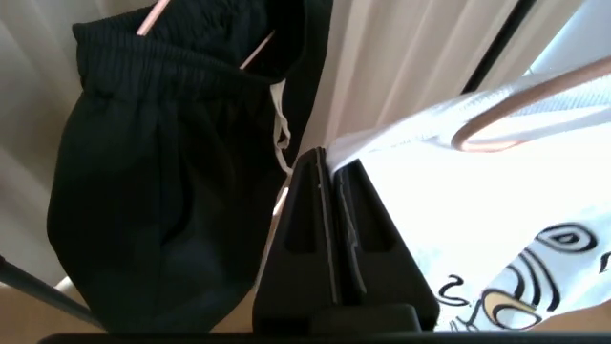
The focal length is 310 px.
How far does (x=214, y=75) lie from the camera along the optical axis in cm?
24.5

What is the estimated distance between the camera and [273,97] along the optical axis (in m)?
0.347

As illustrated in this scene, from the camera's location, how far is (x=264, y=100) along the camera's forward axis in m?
0.364

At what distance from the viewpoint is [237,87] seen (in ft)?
0.894
